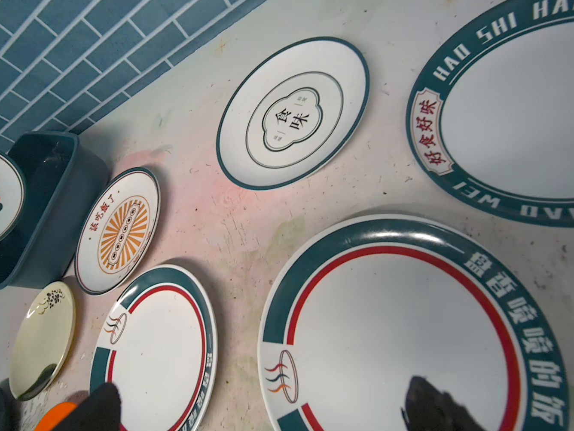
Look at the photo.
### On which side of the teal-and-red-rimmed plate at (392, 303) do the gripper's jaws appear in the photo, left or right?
left

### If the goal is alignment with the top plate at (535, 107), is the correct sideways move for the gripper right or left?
right

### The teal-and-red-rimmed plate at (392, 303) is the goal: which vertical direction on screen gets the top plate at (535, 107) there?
down

